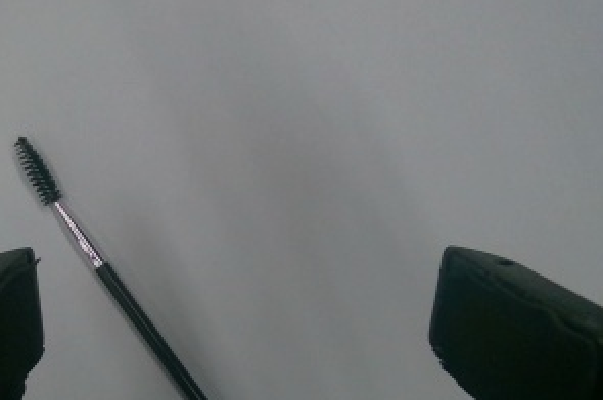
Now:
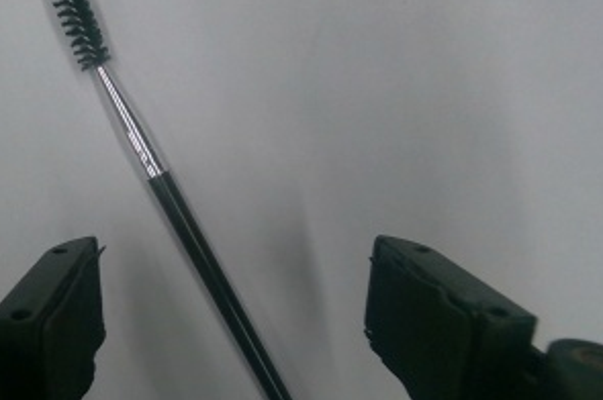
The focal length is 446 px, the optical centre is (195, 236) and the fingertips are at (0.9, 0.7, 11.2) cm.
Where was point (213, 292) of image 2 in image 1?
[155, 350]
